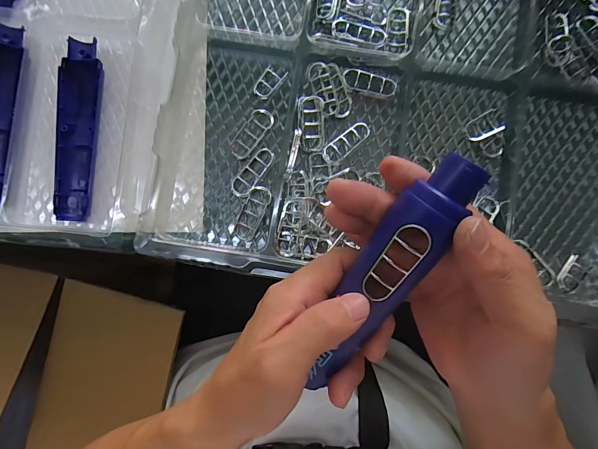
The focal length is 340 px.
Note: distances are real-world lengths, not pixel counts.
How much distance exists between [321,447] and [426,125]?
305 millimetres

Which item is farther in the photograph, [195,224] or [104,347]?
[104,347]

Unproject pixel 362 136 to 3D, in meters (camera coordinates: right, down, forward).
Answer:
(0.062, -0.085, 0.333)

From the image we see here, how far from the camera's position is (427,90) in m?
0.339

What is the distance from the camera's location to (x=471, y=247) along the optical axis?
170mm

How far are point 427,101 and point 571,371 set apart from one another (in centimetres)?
69.6

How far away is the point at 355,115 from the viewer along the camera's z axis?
33.9 centimetres

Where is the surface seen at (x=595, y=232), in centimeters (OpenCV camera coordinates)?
(28.0, 0.8, 32.5)

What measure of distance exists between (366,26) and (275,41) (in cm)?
9.0

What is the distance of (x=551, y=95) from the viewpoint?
1.100 feet

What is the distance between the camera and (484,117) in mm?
335

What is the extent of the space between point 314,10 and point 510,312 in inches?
12.48

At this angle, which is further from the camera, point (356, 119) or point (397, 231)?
point (356, 119)

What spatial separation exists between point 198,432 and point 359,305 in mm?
125

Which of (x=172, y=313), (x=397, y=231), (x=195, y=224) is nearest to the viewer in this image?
(x=397, y=231)

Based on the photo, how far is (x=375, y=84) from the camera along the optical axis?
334 millimetres

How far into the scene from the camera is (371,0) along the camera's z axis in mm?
342

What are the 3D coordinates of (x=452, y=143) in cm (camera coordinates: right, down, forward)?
(14.9, -7.9, 33.5)

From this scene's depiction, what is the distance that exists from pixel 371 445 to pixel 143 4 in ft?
1.471

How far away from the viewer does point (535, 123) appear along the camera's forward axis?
13.20 inches

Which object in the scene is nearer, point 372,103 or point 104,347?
point 372,103

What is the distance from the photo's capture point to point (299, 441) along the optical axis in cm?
29.2

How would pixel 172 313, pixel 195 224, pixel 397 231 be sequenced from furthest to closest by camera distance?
pixel 172 313
pixel 195 224
pixel 397 231
